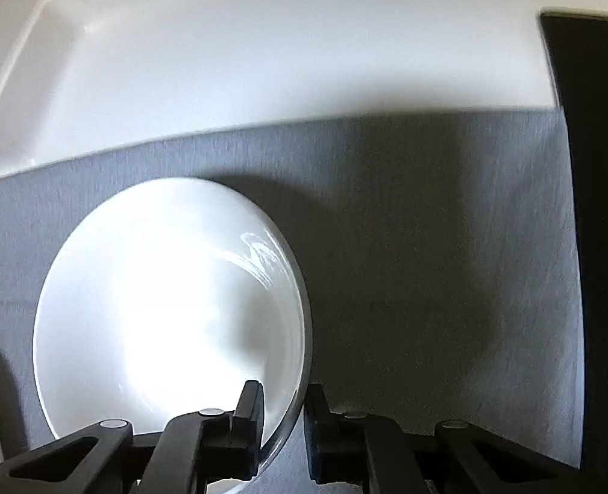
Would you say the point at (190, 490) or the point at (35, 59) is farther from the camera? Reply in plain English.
The point at (35, 59) is the farther one.
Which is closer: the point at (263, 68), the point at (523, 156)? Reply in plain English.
Looks like the point at (523, 156).
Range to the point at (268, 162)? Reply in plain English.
Roughly 21.3 cm.
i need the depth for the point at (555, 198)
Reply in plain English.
Around 16.2 cm.
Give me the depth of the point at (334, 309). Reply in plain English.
About 18.3 cm.
